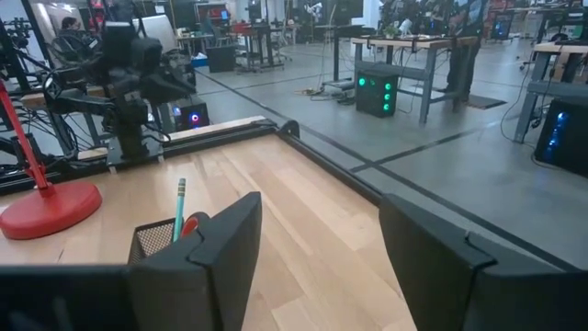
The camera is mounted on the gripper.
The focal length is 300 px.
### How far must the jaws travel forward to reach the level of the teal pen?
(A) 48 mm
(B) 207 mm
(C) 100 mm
B

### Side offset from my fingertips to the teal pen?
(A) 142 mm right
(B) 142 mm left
B

